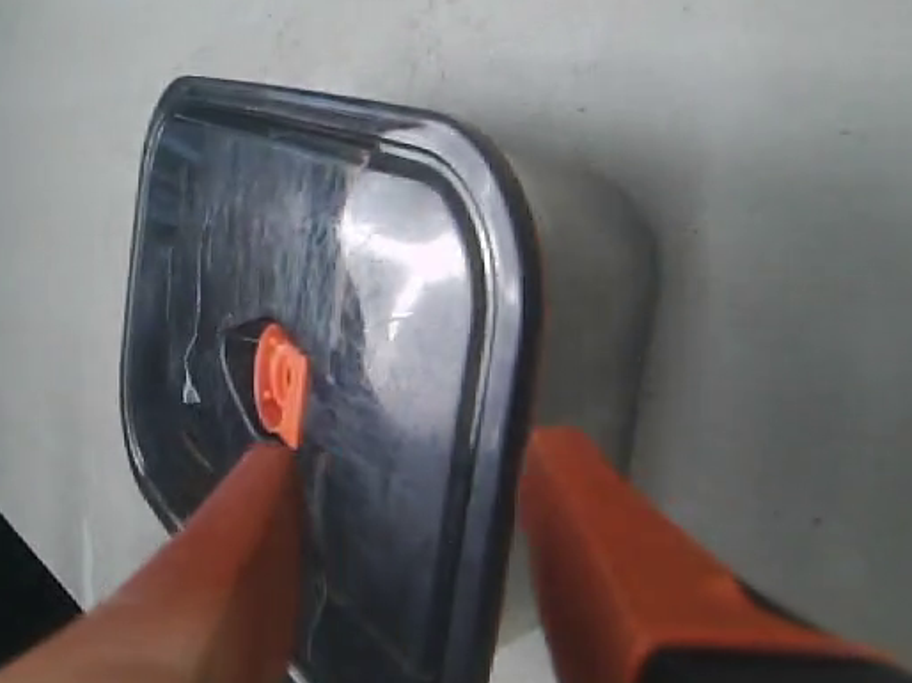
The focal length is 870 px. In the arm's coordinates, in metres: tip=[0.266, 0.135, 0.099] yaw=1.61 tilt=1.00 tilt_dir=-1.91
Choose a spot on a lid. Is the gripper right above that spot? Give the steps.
Lid: pixel (309, 288)
Going straight down, the gripper lands at: (876, 416)
Error right in the picture ≈ -0.111 m
Error up in the picture ≈ 0.021 m
Picture right, in the arm's axes = (cos(yaw), sin(yaw)) = (cos(1.61), sin(1.61)) = (-0.039, 0.999)
Picture up, in the arm's axes = (-sin(yaw), cos(yaw)) = (-0.999, -0.039)
Move = error right * picture right + error up * picture up = -0.111 * (-0.039, 0.999) + 0.021 * (-0.999, -0.039) = (-0.017, -0.112) m
New position = tip + move = (0.266, 0.135) + (-0.017, -0.112) = (0.249, 0.023) m
Distance to move = sqrt((-0.017)^2 + (-0.112)^2) = 0.113 m
Lined up (within 0.02 m)? 0.113 >= 0.02, so no
